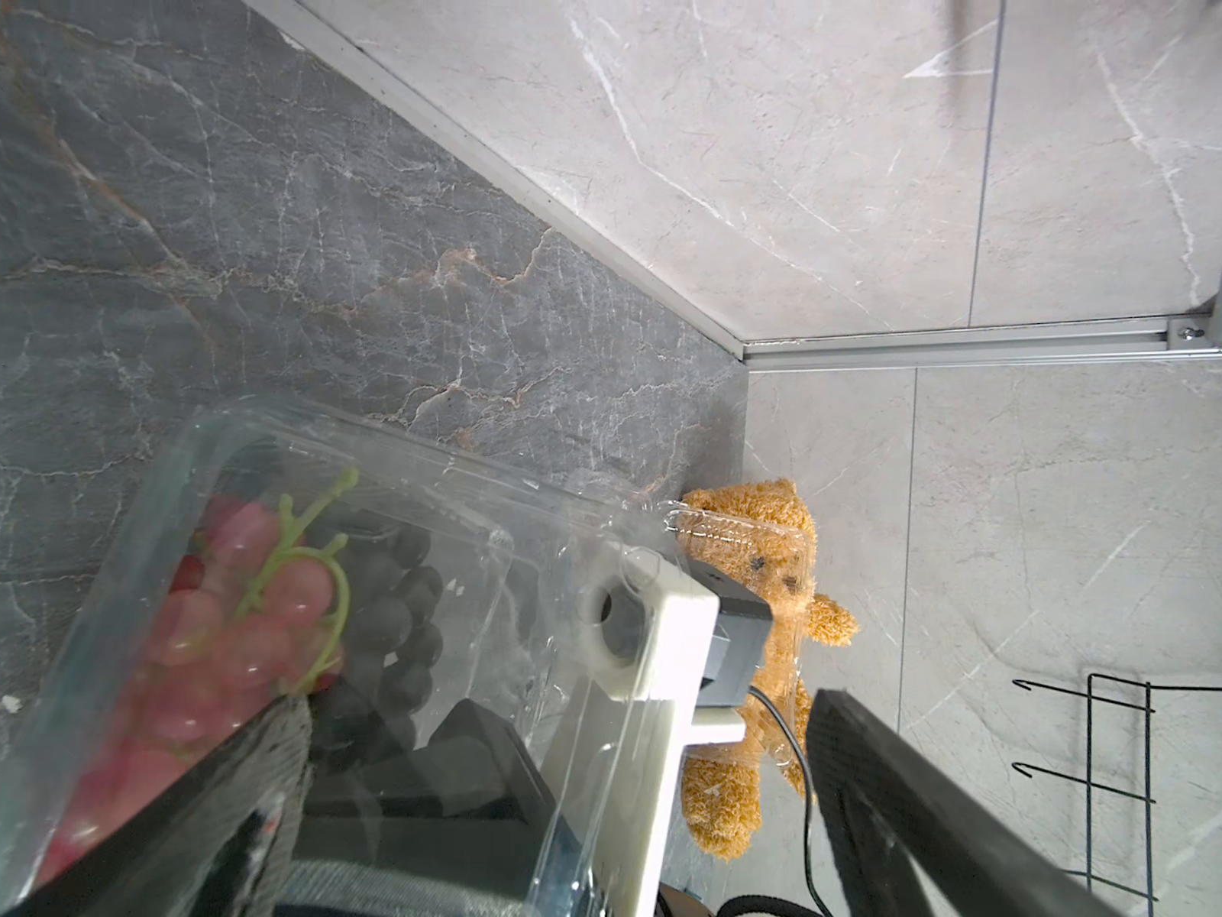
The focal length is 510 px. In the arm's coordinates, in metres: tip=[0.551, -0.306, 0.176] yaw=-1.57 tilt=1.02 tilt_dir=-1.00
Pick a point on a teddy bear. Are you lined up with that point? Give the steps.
Teddy bear: at (764, 555)
Going straight down, the gripper lands at: (219, 590)
Error right in the image ≈ 0.403 m
Error up in the image ≈ -0.043 m, ignoring height (the point only appears above the landing spot because of the viewpoint)
Image right, in the arm's axes = (cos(yaw), sin(yaw)) = (cos(-1.57), sin(-1.57)) = (0.001, -1.000)
Image up, in the arm's axes = (-sin(yaw), cos(yaw)) = (1.000, 0.001)
Move = error right × image right + error up × image up = 0.403 × (0.001, -1.000) + (-0.043) × (1.000, 0.001) = (-0.043, -0.403) m
New position = tip + move = (0.551, -0.306) + (-0.043, -0.403) = (0.508, -0.709) m
Length of the move = √((-0.043)² + (-0.403)²) = 0.405 m
Lined up (within 0.02 m)? 0.405 ≥ 0.02, so no
